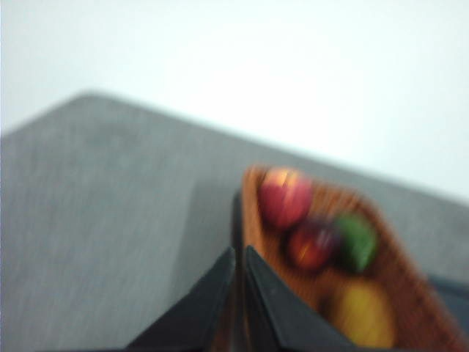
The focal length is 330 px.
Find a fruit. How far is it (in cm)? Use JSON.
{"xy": [359, 235], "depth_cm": 38.8}
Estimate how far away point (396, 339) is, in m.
0.323
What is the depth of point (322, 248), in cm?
35.3
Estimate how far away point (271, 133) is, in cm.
75.4
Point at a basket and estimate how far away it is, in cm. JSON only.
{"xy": [426, 326], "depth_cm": 30.6}
